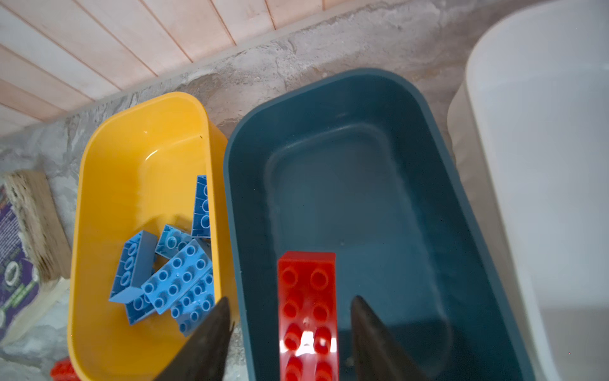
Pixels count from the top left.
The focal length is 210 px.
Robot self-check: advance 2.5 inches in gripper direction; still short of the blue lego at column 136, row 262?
yes
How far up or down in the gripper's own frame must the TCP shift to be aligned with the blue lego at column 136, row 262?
down by 3.1 inches
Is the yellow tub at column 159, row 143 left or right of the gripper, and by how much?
left by 6.6 inches
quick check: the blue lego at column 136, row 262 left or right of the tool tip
left
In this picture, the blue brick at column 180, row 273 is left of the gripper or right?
left
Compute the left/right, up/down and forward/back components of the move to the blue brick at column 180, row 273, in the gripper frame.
left by 4.1 inches, down by 2.9 inches, forward by 3.5 inches
